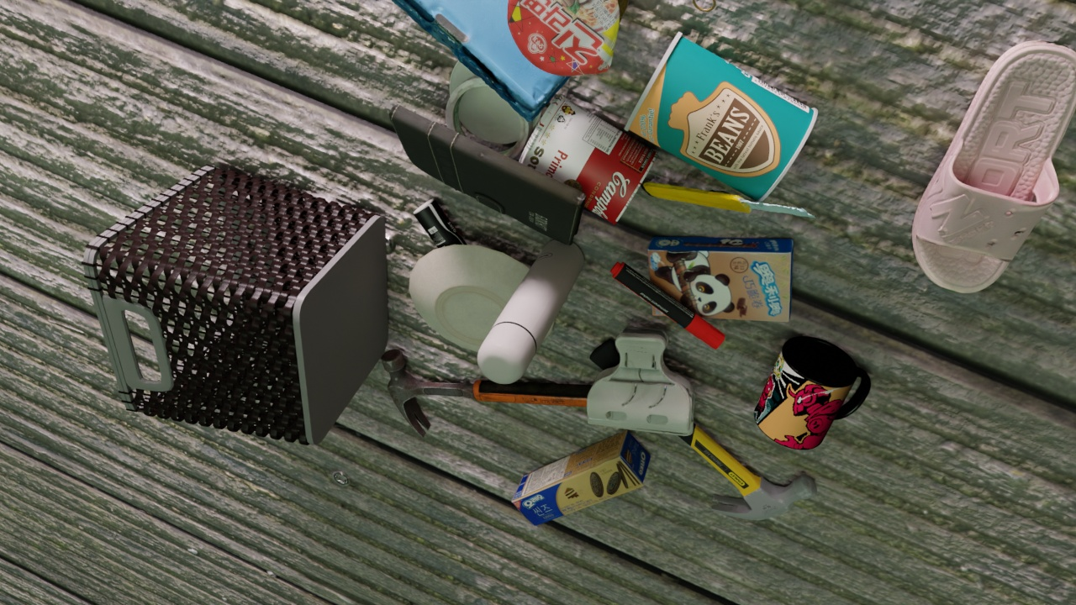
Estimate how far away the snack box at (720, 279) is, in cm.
84.4
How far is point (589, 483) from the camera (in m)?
1.04
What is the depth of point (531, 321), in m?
0.80
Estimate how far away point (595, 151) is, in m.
0.75
